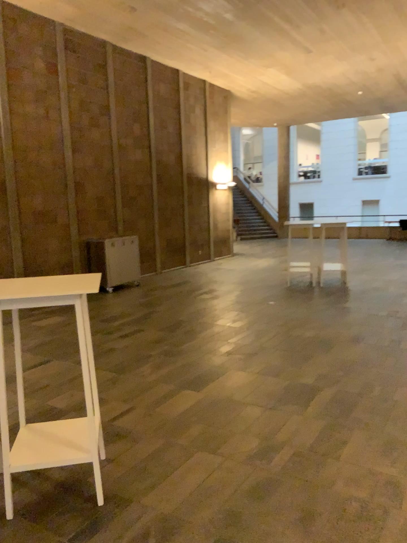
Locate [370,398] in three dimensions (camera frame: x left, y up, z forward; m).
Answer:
(-1.31, -1.01, 3.56)

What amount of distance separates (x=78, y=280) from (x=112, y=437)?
1.30 metres

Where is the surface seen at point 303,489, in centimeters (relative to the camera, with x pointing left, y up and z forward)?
(-54, -120, 247)

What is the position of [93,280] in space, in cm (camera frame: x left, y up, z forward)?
(59, -5, 240)

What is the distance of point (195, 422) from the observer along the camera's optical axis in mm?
3283

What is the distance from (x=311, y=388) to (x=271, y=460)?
1165 millimetres

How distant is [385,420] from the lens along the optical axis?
322 cm

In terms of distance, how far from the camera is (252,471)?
105 inches

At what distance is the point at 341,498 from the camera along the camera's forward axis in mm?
2398

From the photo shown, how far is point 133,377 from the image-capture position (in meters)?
4.15

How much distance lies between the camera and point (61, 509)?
2.39m

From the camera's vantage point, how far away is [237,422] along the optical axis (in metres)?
3.27

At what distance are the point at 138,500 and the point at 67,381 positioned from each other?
6.13ft

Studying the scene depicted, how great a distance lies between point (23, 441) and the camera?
252 cm

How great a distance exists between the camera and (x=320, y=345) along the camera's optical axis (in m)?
4.86

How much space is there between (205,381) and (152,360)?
0.78 metres
